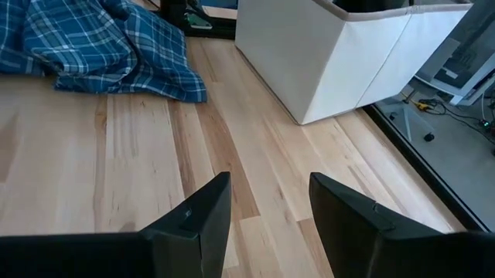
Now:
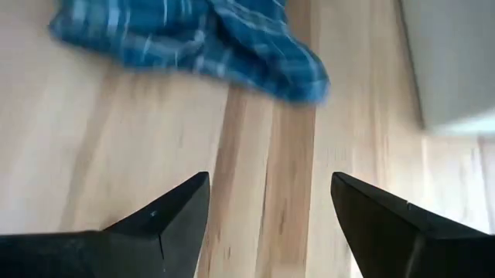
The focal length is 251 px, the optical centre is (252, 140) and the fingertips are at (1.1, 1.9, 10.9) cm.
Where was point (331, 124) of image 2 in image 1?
[239, 128]
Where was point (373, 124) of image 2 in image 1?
[267, 128]
